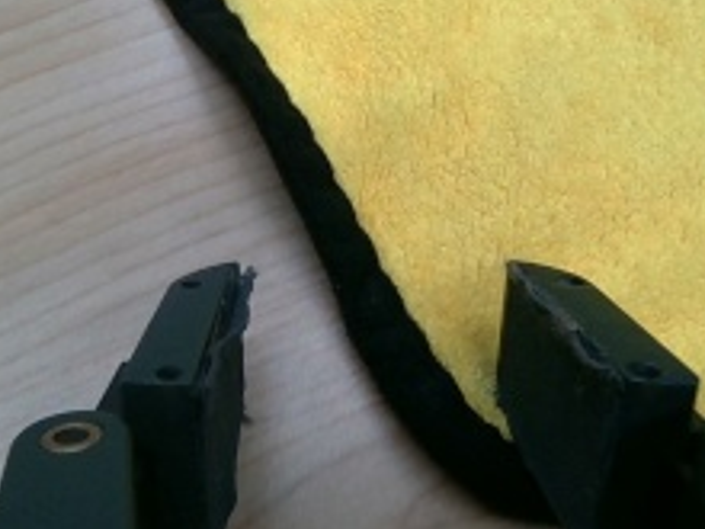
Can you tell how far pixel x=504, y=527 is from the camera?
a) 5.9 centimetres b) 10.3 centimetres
b

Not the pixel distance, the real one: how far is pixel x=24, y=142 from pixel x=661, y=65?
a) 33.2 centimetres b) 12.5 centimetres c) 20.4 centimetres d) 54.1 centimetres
b

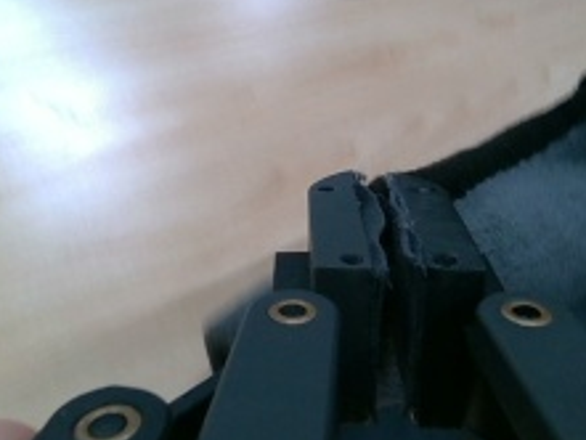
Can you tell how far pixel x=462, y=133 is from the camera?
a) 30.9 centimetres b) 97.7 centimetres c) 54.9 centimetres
a

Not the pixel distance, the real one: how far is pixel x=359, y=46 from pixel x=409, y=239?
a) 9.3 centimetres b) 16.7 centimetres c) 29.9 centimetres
c

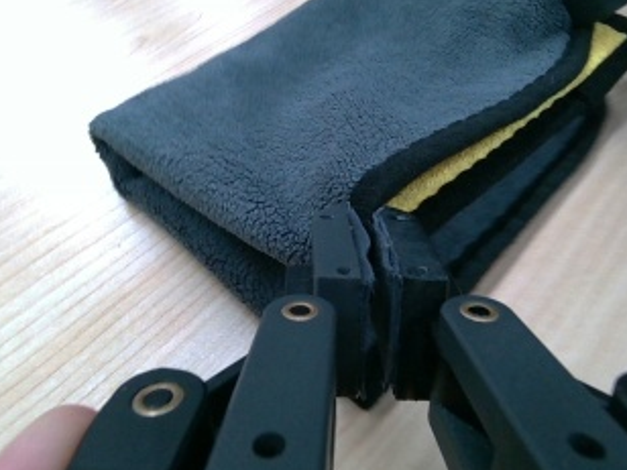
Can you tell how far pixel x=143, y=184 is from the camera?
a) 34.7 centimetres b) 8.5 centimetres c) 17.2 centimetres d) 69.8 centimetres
c

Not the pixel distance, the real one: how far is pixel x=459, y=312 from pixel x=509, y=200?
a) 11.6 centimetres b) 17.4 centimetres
a

